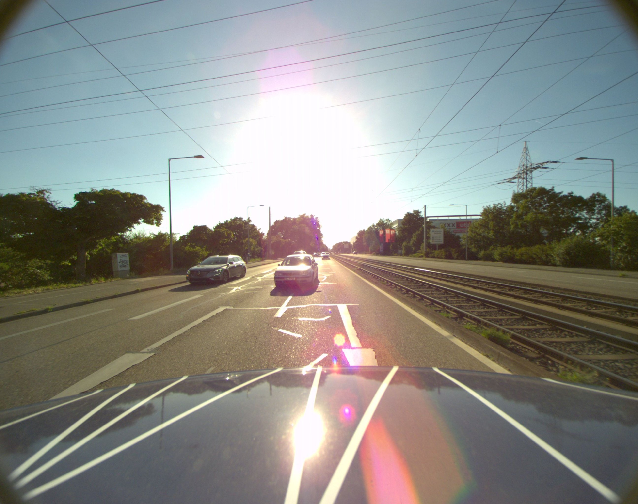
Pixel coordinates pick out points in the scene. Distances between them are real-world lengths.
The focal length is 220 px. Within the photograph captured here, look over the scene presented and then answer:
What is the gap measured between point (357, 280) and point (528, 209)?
1333 inches

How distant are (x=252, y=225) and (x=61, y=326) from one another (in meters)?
42.4

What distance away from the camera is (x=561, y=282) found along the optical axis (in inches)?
451

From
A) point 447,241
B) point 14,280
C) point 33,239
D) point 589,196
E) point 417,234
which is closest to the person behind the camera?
point 33,239

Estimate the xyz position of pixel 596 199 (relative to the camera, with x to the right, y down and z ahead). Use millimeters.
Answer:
(34338, -6850, 27845)

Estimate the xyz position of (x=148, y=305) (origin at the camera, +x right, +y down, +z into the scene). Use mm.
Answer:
(-5766, 1709, 7518)

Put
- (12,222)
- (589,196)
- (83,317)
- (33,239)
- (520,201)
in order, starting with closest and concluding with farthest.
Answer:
1. (83,317)
2. (12,222)
3. (33,239)
4. (589,196)
5. (520,201)

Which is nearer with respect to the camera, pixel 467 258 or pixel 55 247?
pixel 55 247

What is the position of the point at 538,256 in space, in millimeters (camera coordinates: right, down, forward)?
(22094, 150, 22704)

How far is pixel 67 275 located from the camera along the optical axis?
55.9 ft

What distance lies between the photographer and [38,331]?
5197 millimetres

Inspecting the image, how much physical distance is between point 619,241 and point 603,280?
707cm

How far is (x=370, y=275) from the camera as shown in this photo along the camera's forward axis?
1529 centimetres

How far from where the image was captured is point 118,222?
11772 mm

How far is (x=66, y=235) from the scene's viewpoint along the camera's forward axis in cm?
989

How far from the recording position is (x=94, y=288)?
10.2 m

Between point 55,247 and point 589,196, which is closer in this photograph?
point 55,247

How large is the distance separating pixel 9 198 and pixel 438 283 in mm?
18361

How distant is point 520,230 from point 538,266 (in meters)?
15.9

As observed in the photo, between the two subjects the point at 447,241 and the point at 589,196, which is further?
the point at 447,241

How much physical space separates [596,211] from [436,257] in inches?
845

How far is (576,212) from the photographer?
1124 inches

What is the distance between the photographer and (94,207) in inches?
398
